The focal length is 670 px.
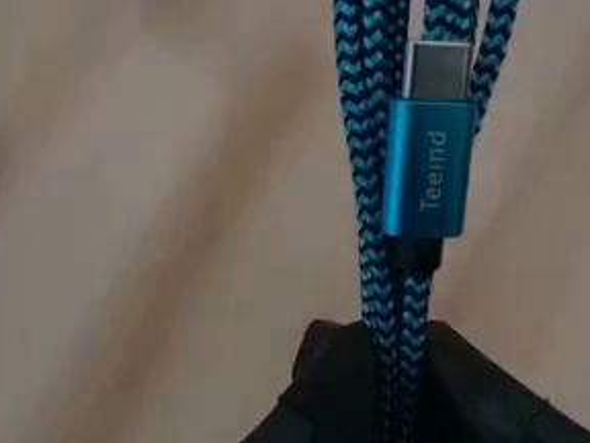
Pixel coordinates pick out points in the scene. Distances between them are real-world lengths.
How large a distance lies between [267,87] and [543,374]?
0.431 feet

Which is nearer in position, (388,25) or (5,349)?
(388,25)

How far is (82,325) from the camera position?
21.2cm

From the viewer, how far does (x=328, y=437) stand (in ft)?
0.218

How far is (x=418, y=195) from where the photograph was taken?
8.4 centimetres

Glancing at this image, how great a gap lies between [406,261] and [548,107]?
0.158m

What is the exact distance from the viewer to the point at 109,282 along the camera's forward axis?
21.4 cm

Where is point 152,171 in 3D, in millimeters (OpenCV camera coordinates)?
(-45, -16, 218)

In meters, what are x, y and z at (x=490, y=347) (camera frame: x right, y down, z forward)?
(0.064, 0.041, 0.213)

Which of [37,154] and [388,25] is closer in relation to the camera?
[388,25]

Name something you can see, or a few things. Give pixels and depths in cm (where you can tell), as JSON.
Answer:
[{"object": "teal braided USB-C cable", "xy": [420, 74]}, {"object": "plug", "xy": [429, 167], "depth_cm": 8.3}]

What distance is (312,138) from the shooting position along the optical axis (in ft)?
0.720

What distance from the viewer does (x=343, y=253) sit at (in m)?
0.216

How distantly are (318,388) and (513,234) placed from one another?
0.156 metres

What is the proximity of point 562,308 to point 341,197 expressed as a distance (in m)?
0.083

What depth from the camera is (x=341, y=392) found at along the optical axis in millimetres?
77

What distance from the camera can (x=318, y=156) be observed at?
21.9 cm
